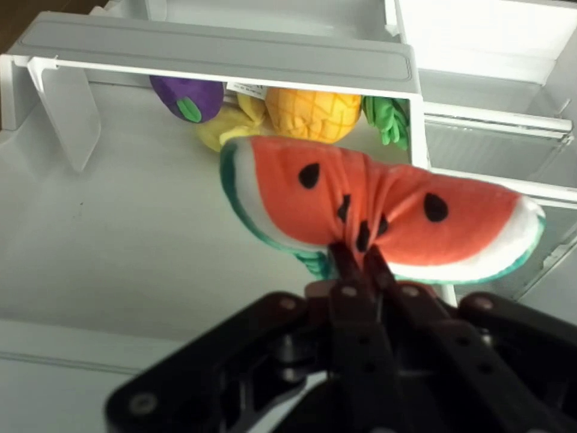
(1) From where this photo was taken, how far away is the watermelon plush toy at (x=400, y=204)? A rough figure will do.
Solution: It's 161mm away.
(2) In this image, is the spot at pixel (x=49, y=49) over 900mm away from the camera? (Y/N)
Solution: N.
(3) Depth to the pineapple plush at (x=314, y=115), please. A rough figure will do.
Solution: I'd say 413mm.
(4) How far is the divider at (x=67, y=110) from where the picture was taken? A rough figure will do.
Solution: Roughly 455mm from the viewpoint.
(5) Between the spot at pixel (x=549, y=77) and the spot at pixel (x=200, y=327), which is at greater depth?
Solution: Looks like the spot at pixel (x=549, y=77).
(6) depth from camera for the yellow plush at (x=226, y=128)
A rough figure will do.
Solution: I'd say 482mm.
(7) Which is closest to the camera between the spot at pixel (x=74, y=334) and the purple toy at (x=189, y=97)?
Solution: That's the spot at pixel (x=74, y=334).
